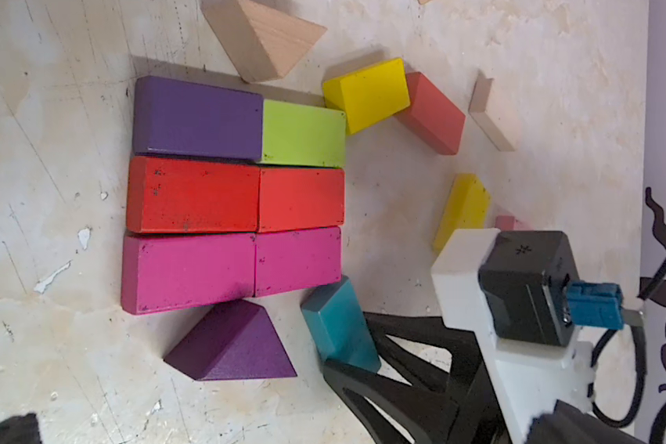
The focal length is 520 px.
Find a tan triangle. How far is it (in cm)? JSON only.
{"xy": [264, 39], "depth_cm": 23.8}
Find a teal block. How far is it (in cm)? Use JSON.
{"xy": [338, 323], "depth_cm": 28.8}
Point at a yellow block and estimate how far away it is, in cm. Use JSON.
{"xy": [365, 95], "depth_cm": 30.6}
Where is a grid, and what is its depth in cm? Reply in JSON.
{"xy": [235, 193], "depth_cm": 24.4}
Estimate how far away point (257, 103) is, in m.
0.25
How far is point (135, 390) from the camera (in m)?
0.23
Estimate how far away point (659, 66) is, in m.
0.77
